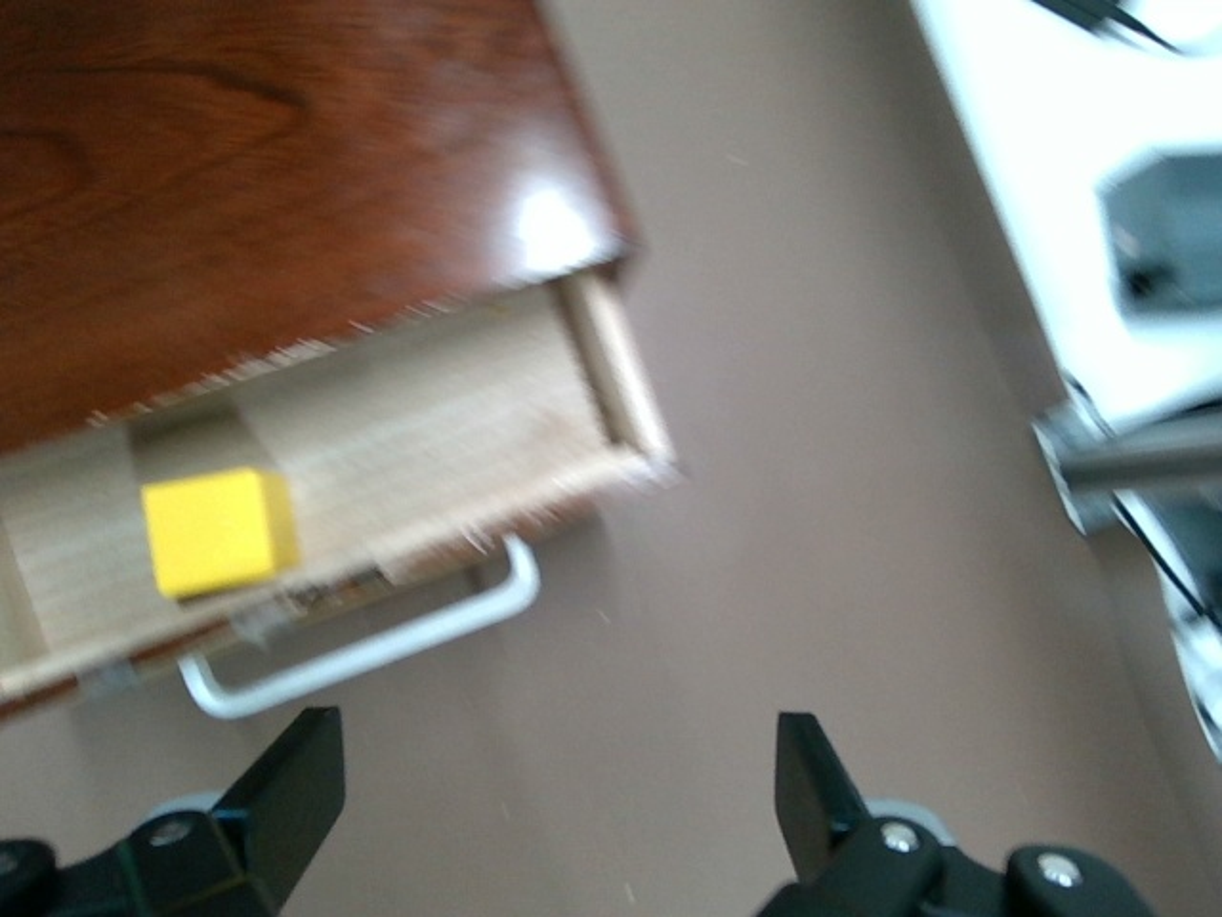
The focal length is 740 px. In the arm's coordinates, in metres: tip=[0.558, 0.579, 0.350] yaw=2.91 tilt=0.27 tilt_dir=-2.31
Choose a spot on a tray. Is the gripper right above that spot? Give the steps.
Tray: at (461, 430)
Spot straight below the gripper: (527, 610)
Error right in the image ≈ -0.039 m
Error up in the image ≈ 0.106 m
Image right, in the arm's axes = (cos(yaw), sin(yaw)) = (cos(2.91), sin(2.91)) = (-0.973, 0.230)
Image up, in the arm's axes = (-sin(yaw), cos(yaw)) = (-0.230, -0.973)
Move = error right × image right + error up × image up = -0.039 × (-0.973, 0.230) + 0.106 × (-0.230, -0.973) = (0.014, -0.112) m
Target = tip + move = (0.558, 0.579) + (0.014, -0.112) = (0.572, 0.467) m
Distance to move = √(0.014² + (-0.112)²) = 0.113 m
Lined up (within 0.02 m)? 0.113 ≥ 0.02, so no
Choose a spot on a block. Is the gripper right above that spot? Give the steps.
Block: at (220, 533)
Spot straight below the gripper: (527, 610)
Error right in the image ≈ -0.140 m
Error up in the image ≈ 0.049 m
Image right, in the arm's axes = (cos(yaw), sin(yaw)) = (cos(2.91), sin(2.91)) = (-0.973, 0.230)
Image up, in the arm's axes = (-sin(yaw), cos(yaw)) = (-0.230, -0.973)
Move = error right × image right + error up × image up = -0.140 × (-0.973, 0.230) + 0.049 × (-0.230, -0.973) = (0.125, -0.080) m
Target = tip + move = (0.558, 0.579) + (0.125, -0.080) = (0.683, 0.499) m
Distance to move = √(0.125² + (-0.080)²) = 0.148 m
Lined up (within 0.02 m)? 0.148 ≥ 0.02, so no
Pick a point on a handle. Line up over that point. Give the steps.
Handle: at (384, 640)
Spot straight below the gripper: (527, 610)
Error right in the image ≈ -0.097 m
Error up in the image ≈ -0.018 m
Image right, in the arm's axes = (cos(yaw), sin(yaw)) = (cos(2.91), sin(2.91)) = (-0.973, 0.230)
Image up, in the arm's axes = (-sin(yaw), cos(yaw)) = (-0.230, -0.973)
Move = error right × image right + error up × image up = -0.097 × (-0.973, 0.230) + (-0.018) × (-0.230, -0.973) = (0.099, -0.005) m
Target = tip + move = (0.558, 0.579) + (0.099, -0.005) = (0.657, 0.574) m
Distance to move = √(0.099² + (-0.005)²) = 0.099 m
Lined up to begin with (within 0.02 m)? 0.099 ≥ 0.02, so no
